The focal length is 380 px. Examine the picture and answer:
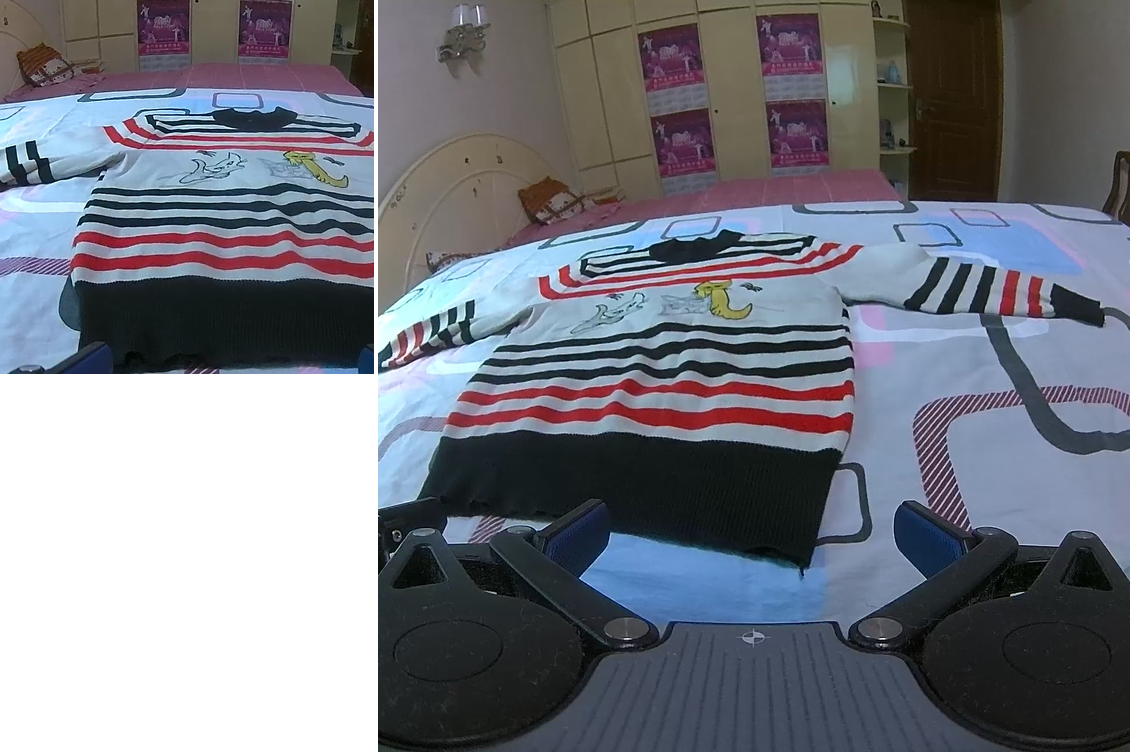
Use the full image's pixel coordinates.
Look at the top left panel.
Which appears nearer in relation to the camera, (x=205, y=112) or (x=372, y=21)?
(x=205, y=112)

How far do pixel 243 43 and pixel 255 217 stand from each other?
263.8 centimetres

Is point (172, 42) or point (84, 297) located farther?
point (172, 42)

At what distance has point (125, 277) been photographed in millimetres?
340

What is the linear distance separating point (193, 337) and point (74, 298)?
0.398 feet

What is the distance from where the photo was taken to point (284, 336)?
269 mm

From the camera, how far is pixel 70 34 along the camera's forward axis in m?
2.713

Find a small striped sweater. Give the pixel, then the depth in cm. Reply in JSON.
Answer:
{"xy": [272, 216], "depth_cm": 40.9}

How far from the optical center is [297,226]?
389mm

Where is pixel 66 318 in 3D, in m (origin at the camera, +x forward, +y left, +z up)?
(0.308, 0.108, -0.109)

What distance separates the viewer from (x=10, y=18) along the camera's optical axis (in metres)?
1.844

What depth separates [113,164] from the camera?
1.819 ft

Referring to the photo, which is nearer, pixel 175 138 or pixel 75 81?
pixel 175 138

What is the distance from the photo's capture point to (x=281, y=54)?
109.97 inches

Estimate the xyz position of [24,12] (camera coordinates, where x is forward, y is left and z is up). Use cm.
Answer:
(200.0, 99.8, 109.3)

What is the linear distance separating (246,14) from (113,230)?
8.777ft

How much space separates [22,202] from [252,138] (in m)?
0.366

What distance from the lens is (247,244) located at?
1.214ft
